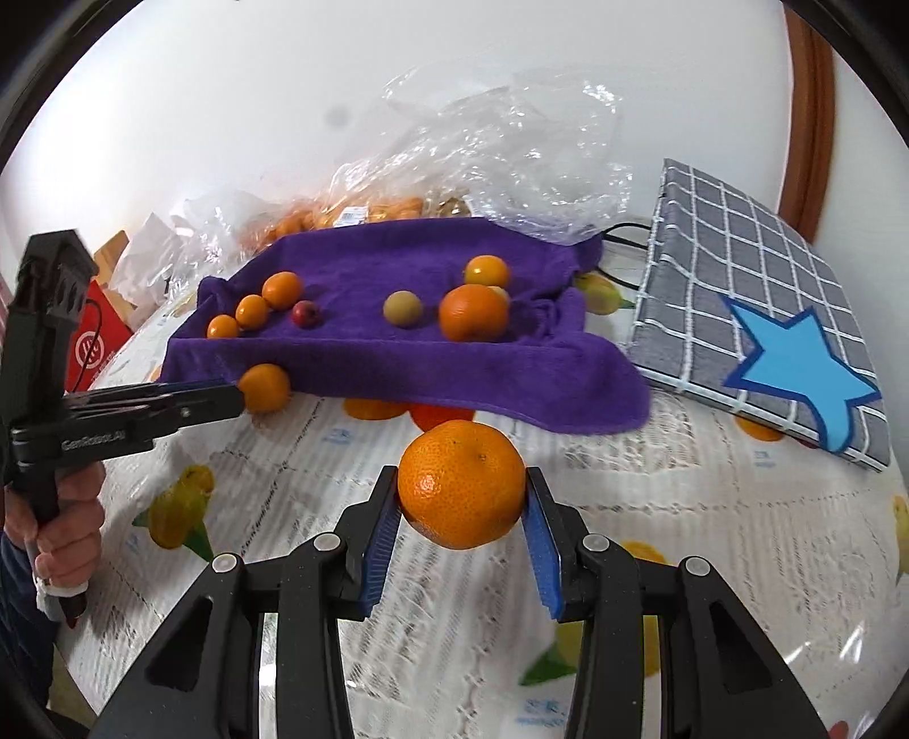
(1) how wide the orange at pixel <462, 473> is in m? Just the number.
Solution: 0.039
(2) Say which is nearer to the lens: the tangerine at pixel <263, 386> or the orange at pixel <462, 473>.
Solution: orange
